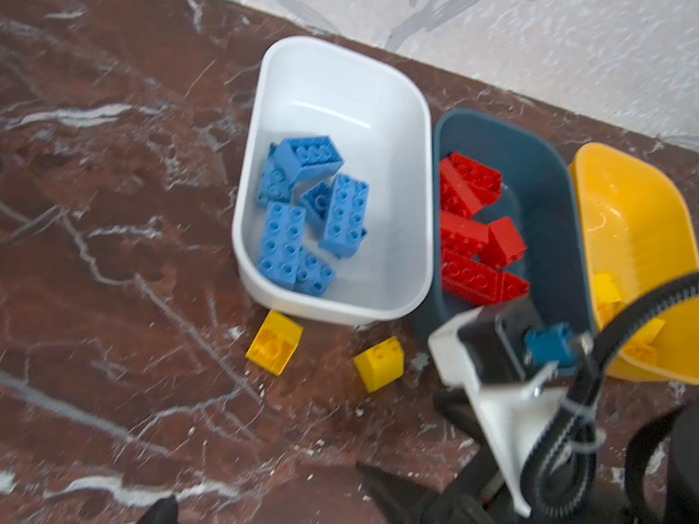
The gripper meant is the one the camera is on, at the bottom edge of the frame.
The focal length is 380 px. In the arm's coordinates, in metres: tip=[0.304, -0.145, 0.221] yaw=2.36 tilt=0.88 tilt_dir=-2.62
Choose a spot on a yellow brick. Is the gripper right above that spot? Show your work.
Yellow brick: pixel (276, 342)
Going straight down, the gripper lands at: (226, 481)
Gap right in the picture ≈ 0.029 m
Gap up in the picture ≈ 0.095 m
Picture right, in the arm's axes = (cos(yaw), sin(yaw)) = (cos(2.36), sin(2.36)) = (-0.710, 0.704)
Picture up, in the arm's axes = (-sin(yaw), cos(yaw)) = (-0.704, -0.710)
Move = gap right * picture right + gap up * picture up = 0.029 * (-0.710, 0.704) + 0.095 * (-0.704, -0.710) = (-0.087, -0.047) m
New position = tip + move = (0.304, -0.145) + (-0.087, -0.047) = (0.217, -0.192) m
Distance to move = sqrt((-0.087)^2 + (-0.047)^2) = 0.099 m
Lined up (within 0.02 m)? 0.099 >= 0.02, so no
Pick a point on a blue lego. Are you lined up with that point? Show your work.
Blue lego: pixel (343, 234)
Going straight down, the gripper lands at: (226, 481)
Gap right in the picture ≈ 0.077 m
Gap up in the picture ≈ 0.179 m
Picture right, in the arm's axes = (cos(yaw), sin(yaw)) = (cos(2.36), sin(2.36)) = (-0.710, 0.704)
Picture up, in the arm's axes = (-sin(yaw), cos(yaw)) = (-0.704, -0.710)
Move = gap right * picture right + gap up * picture up = 0.077 * (-0.710, 0.704) + 0.179 * (-0.704, -0.710) = (-0.181, -0.073) m
New position = tip + move = (0.304, -0.145) + (-0.181, -0.073) = (0.123, -0.218) m
Distance to move = sqrt((-0.181)^2 + (-0.073)^2) = 0.195 m
Lined up (within 0.02 m)? 0.195 >= 0.02, so no
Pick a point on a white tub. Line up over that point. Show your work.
White tub: pixel (324, 90)
Going straight down, the gripper lands at: (226, 481)
Gap right in the picture ≈ 0.066 m
Gap up in the picture ≈ 0.341 m
Picture right, in the arm's axes = (cos(yaw), sin(yaw)) = (cos(2.36), sin(2.36)) = (-0.710, 0.704)
Picture up, in the arm's axes = (-sin(yaw), cos(yaw)) = (-0.704, -0.710)
Move = gap right * picture right + gap up * picture up = 0.066 * (-0.710, 0.704) + 0.341 * (-0.704, -0.710) = (-0.287, -0.196) m
New position = tip + move = (0.304, -0.145) + (-0.287, -0.196) = (0.017, -0.341) m
Distance to move = sqrt((-0.287)^2 + (-0.196)^2) = 0.348 m
Already lined up (within 0.02 m)? 0.348 >= 0.02, so no
